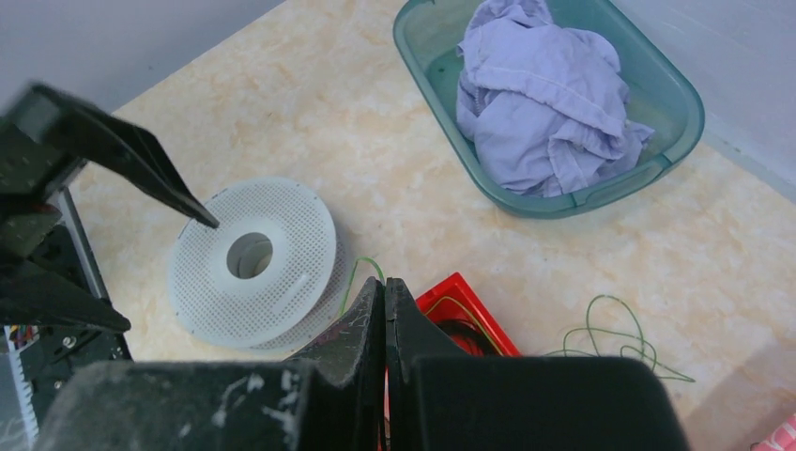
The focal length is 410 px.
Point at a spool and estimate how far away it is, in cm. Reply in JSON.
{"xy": [244, 260], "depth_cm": 47.4}
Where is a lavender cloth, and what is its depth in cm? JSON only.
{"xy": [543, 99], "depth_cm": 44.4}
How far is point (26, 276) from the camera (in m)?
0.252
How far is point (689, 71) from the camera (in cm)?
48.4
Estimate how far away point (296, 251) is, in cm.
43.9
